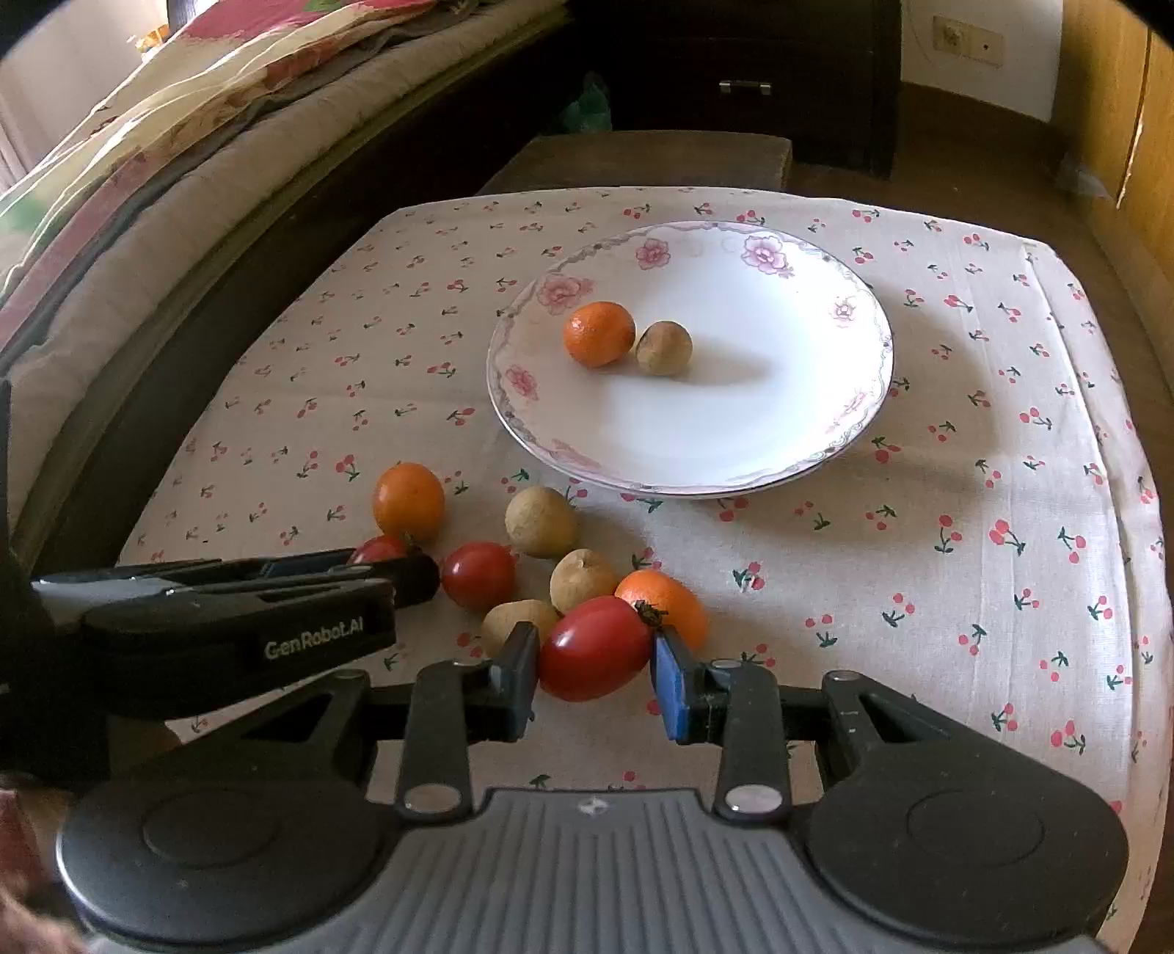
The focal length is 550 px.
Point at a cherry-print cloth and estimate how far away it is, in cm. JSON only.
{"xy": [954, 558], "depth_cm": 18.5}
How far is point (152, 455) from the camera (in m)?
0.305
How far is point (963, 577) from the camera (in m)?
0.180
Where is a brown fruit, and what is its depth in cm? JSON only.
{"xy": [664, 348], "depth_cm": 23.9}
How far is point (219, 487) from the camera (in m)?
0.290
